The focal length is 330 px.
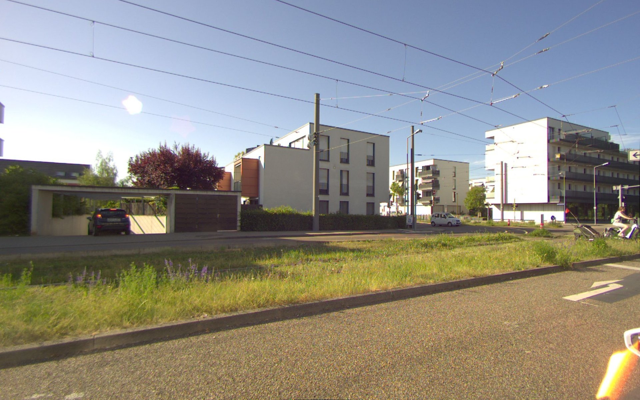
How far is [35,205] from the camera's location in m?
17.1

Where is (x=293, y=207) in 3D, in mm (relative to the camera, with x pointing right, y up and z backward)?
(-2457, -382, -28287)

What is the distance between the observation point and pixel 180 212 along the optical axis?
20.3m

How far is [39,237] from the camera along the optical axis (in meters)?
15.3

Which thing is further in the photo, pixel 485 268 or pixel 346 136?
pixel 346 136

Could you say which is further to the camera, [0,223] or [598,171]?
[598,171]

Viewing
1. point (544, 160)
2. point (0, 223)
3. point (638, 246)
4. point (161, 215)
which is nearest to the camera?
point (638, 246)

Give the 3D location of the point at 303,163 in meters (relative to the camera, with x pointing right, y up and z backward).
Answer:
(-1.65, 3.28, -28.81)

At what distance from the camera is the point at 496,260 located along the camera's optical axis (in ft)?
26.2

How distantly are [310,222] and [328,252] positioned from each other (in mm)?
14007

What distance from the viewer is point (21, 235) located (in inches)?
612

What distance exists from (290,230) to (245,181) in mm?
7598

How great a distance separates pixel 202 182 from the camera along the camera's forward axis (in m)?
26.8

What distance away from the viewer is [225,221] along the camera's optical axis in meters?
21.6

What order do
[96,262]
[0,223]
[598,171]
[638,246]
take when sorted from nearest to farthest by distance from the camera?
1. [96,262]
2. [638,246]
3. [0,223]
4. [598,171]

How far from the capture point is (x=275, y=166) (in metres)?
27.4

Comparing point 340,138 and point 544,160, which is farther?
point 544,160

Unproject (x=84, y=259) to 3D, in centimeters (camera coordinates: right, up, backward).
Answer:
(-662, -153, -914)

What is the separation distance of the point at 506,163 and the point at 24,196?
63944 mm

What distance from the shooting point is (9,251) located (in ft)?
34.9

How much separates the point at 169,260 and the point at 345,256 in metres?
4.95

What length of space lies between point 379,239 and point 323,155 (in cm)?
1566

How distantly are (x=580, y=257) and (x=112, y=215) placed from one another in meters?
19.9
